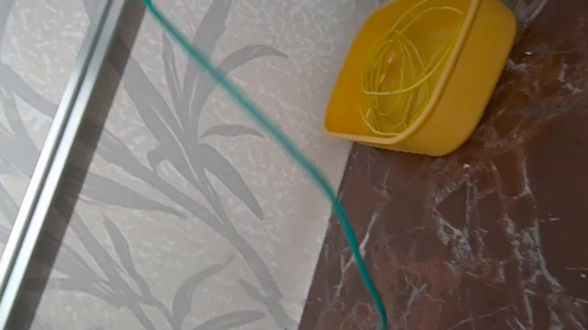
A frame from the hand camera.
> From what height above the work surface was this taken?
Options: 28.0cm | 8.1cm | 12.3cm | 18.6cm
28.0cm
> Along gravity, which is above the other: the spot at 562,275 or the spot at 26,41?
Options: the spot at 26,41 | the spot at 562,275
the spot at 26,41
